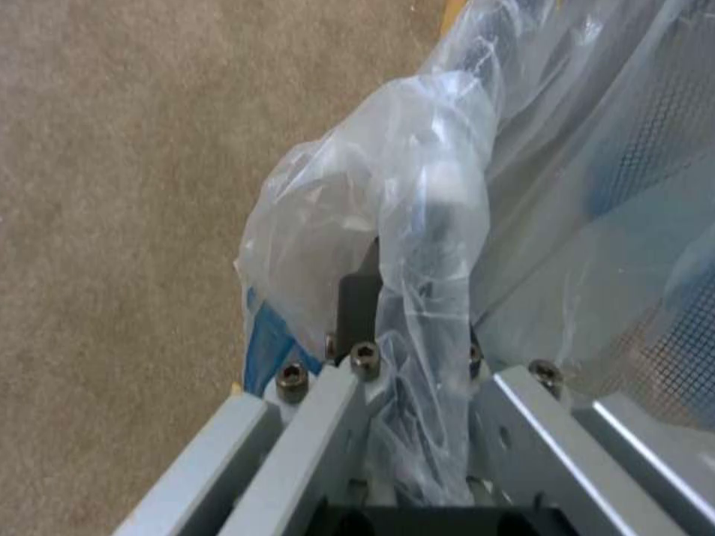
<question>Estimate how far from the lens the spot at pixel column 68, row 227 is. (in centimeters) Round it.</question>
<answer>33 centimeters</answer>
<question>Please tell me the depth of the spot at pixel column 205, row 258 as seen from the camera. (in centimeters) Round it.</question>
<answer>36 centimeters</answer>
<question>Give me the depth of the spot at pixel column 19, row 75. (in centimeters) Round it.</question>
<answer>35 centimeters</answer>
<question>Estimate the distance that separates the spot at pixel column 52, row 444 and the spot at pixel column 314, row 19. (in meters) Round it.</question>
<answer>0.44 meters</answer>
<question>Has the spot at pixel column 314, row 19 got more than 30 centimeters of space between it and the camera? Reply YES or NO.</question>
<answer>YES</answer>
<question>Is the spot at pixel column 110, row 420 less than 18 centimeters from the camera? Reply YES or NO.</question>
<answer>NO</answer>
